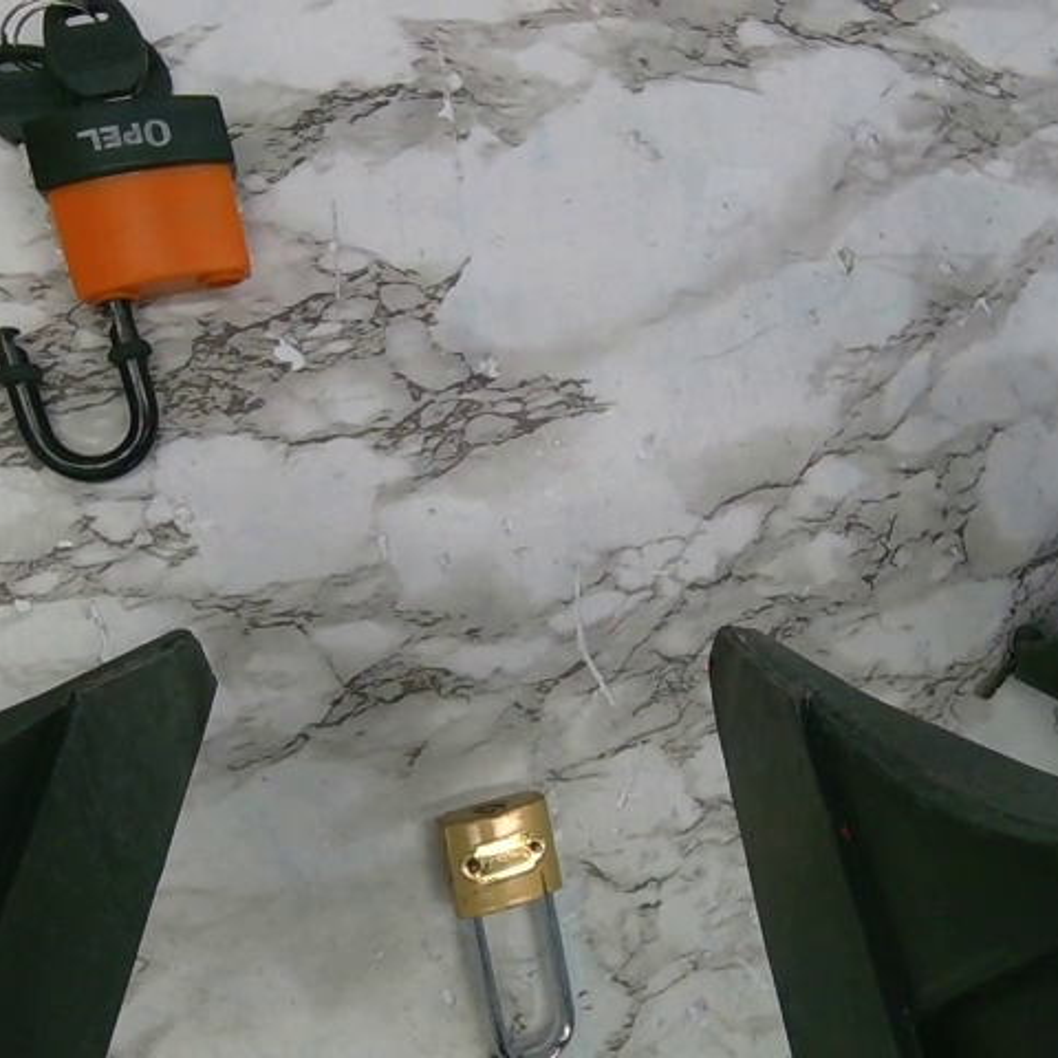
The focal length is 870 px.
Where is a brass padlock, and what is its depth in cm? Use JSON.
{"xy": [503, 860], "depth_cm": 22.9}
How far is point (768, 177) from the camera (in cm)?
27.8
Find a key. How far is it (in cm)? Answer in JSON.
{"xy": [98, 49], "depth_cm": 20.4}
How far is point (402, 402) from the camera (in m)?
0.24
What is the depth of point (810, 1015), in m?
0.11
